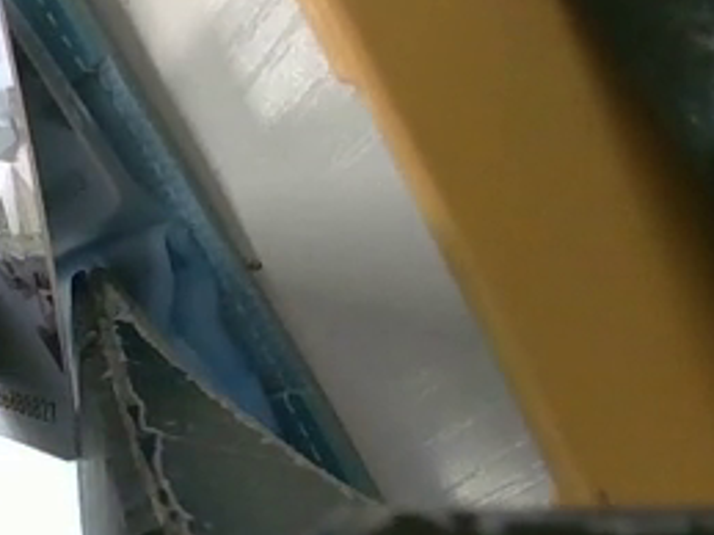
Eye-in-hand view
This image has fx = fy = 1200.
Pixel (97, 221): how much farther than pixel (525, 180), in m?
approximately 0.064 metres
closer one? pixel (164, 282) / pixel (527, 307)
pixel (527, 307)
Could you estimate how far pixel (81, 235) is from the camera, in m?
approximately 0.136 metres
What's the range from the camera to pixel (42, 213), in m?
approximately 0.132 metres
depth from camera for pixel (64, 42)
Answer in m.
approximately 0.130 metres
